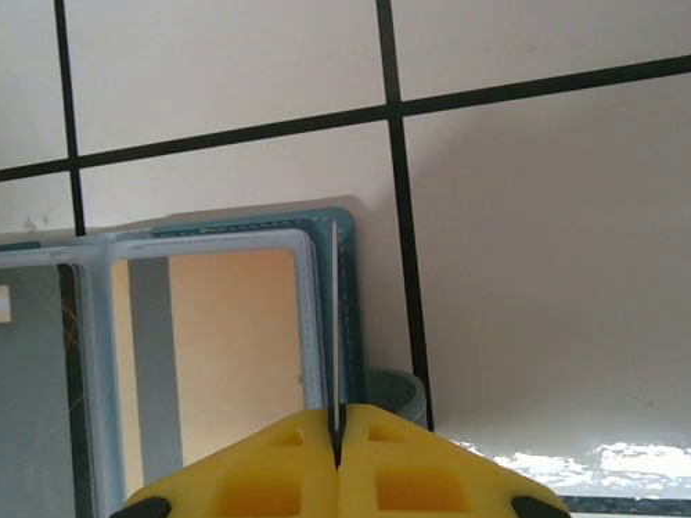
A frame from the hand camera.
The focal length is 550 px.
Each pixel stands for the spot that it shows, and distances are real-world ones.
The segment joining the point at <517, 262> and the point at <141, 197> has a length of 106 mm.
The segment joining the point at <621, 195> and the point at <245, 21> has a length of 106 mm.
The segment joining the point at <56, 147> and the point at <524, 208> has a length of 139 mm.
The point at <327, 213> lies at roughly 144 mm from the camera.
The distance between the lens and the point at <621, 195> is 127 mm.
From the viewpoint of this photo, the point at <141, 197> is 158 mm away.
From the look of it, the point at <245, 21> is 147 mm from the camera.
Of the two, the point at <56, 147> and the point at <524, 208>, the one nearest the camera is the point at <524, 208>.
